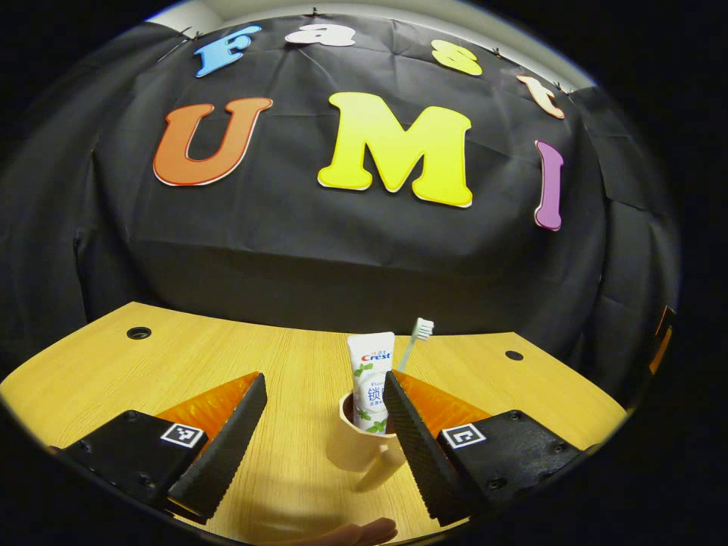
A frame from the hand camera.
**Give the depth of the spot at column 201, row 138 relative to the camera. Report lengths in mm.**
393 millimetres

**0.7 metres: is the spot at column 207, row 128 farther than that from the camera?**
no

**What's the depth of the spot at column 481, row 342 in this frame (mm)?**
544 millimetres

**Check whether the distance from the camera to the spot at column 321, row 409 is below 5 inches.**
no

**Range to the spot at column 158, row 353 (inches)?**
10.5 inches

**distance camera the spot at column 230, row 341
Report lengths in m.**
0.378 metres

